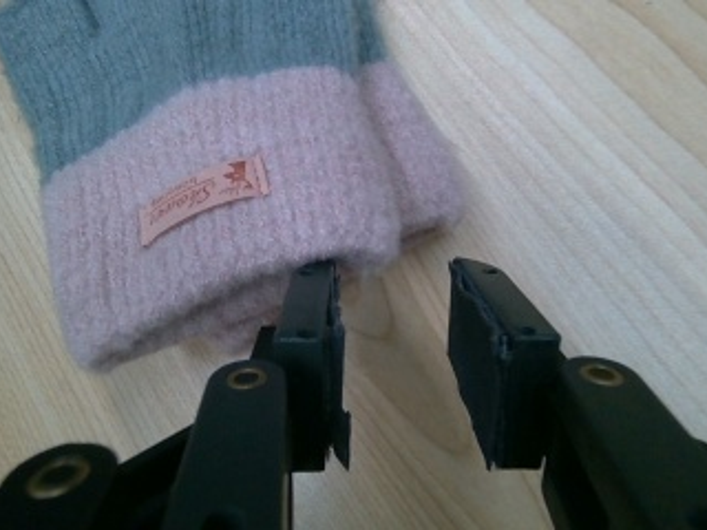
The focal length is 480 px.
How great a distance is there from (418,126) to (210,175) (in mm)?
61

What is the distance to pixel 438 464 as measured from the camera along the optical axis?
126 mm

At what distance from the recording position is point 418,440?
127 millimetres

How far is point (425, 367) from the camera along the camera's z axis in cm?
13.0

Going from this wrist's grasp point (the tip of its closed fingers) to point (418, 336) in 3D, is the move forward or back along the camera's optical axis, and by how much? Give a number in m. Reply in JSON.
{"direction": "forward", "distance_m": 0.020}

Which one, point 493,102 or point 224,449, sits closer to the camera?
point 224,449

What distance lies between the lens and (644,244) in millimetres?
131

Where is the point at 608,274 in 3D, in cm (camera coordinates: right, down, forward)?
(6.9, 0.3, 13.0)

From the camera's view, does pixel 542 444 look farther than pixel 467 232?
No

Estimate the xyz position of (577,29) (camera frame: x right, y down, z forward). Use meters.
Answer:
(0.067, -0.071, 0.143)

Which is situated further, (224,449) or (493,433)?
(493,433)

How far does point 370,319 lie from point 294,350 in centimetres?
6.5

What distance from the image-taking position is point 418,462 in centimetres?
12.6

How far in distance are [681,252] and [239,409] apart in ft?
0.413

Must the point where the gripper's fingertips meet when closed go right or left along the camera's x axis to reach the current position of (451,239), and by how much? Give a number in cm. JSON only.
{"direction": "right", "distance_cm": 1.9}

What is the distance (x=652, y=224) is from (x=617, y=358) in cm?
3.9

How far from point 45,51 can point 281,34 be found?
2.97 inches

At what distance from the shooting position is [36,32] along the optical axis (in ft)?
0.483

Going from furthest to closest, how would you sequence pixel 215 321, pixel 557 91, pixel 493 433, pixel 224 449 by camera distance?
pixel 557 91, pixel 215 321, pixel 493 433, pixel 224 449

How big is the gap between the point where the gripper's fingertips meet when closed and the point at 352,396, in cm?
3.6

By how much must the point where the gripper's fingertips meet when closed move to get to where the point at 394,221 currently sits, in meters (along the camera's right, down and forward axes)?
(0.001, -0.017, 0.002)

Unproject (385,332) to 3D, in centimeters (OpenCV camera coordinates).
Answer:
(0.9, 1.9, 13.3)

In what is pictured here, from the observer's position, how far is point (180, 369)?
0.136 metres

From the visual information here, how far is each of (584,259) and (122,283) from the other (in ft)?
0.391

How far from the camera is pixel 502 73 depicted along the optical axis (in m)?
0.143

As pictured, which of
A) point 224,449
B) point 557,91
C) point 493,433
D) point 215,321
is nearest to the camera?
point 224,449

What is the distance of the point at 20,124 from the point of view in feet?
0.511
